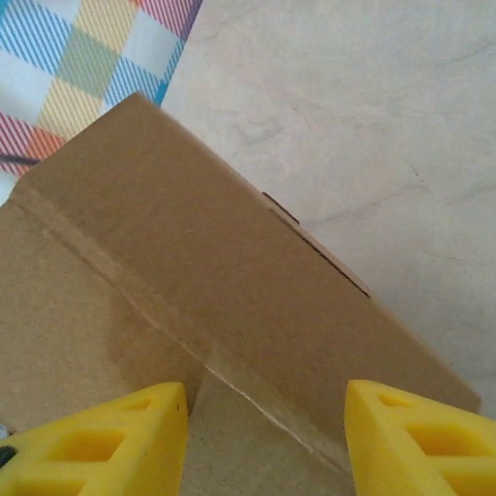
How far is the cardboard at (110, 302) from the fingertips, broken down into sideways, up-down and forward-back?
3.9 cm left / 1.5 cm up / 1.8 cm forward
